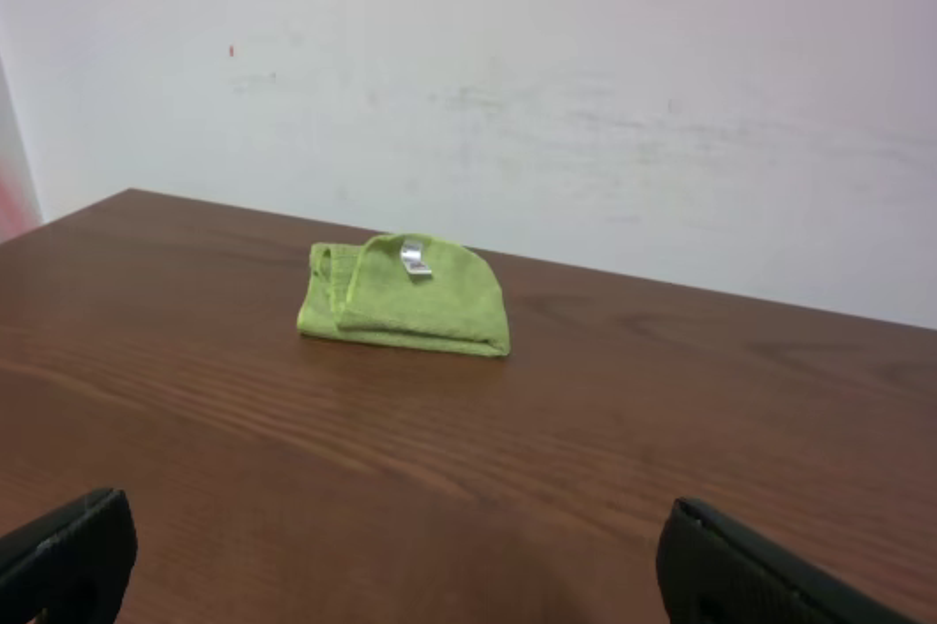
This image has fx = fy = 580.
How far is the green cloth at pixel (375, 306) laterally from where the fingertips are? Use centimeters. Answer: 1.5cm to the left to line up with the green cloth at pixel (375, 306).
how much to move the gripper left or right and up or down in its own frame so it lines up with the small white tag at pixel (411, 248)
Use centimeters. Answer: To center the small white tag at pixel (411, 248) on the tool axis, the gripper moves 1.4cm to the right and 9.4cm down.
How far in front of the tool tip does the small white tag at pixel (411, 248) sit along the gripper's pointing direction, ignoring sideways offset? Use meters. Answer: Around 0.406m forward.
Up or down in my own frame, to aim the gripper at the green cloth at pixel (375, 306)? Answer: For pointing at the green cloth at pixel (375, 306), the required vertical shift in gripper coordinates is down.
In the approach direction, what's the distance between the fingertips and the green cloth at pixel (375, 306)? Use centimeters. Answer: The green cloth at pixel (375, 306) is 34.2cm ahead.
